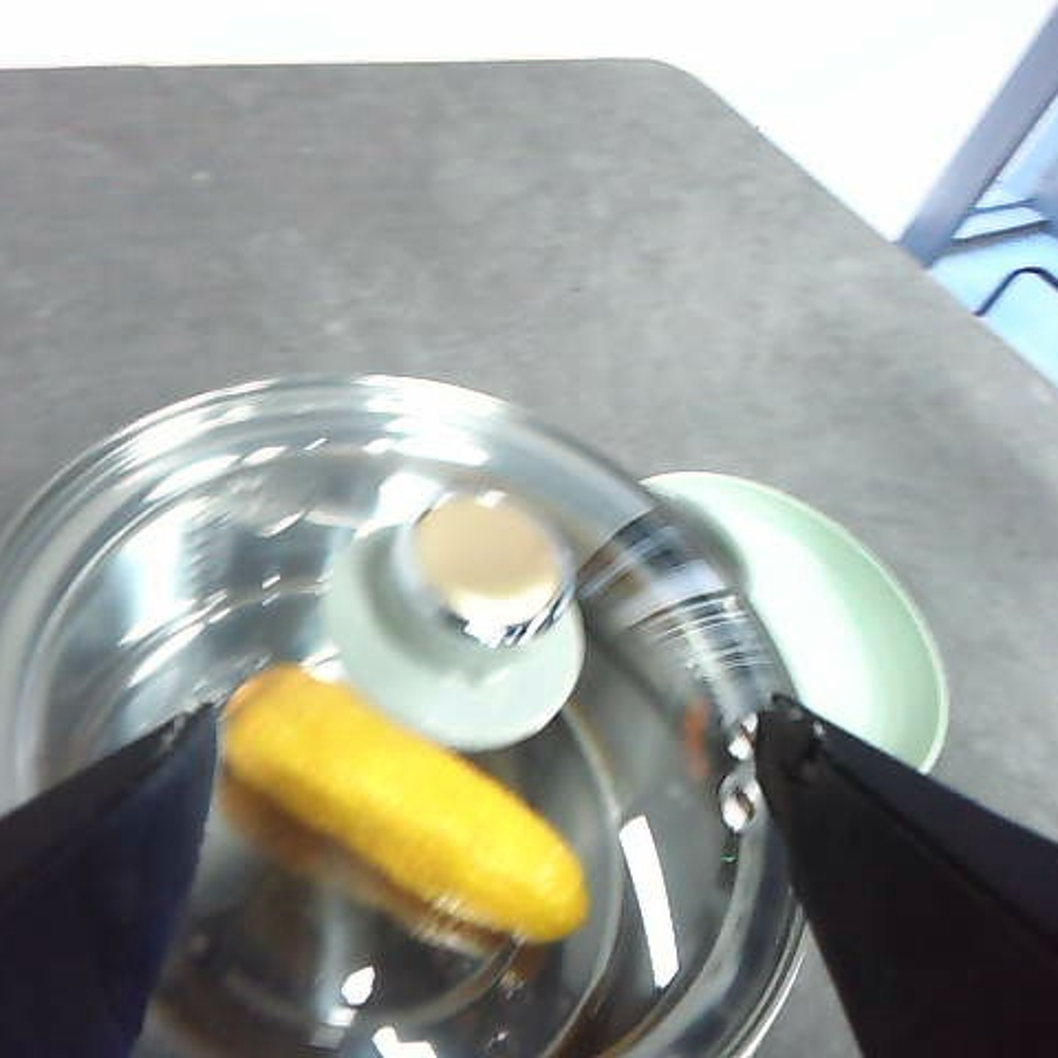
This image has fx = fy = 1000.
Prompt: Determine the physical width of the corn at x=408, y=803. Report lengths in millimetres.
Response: The corn at x=408, y=803 has a width of 36 mm.

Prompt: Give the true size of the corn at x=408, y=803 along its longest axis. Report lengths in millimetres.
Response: The longest measurement of the corn at x=408, y=803 is around 104 mm.

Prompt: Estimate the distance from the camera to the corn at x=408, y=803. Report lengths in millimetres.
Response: By my estimate, the corn at x=408, y=803 is 237 mm from the camera.

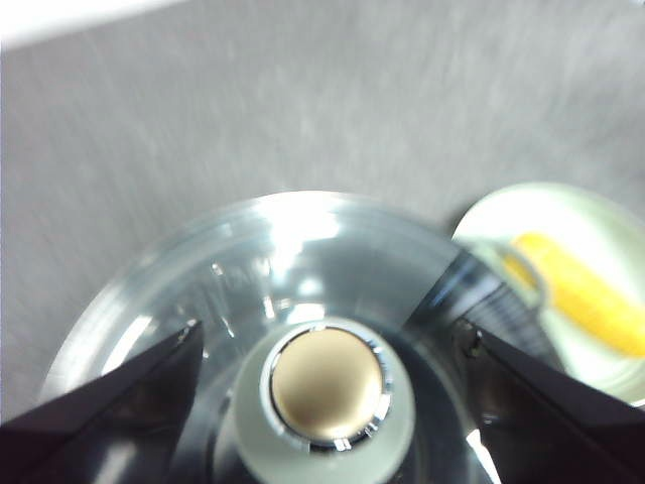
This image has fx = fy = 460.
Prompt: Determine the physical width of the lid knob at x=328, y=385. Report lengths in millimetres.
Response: The lid knob at x=328, y=385 has a width of 38 mm.

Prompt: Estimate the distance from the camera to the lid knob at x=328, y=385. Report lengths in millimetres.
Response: By my estimate, the lid knob at x=328, y=385 is 157 mm from the camera.

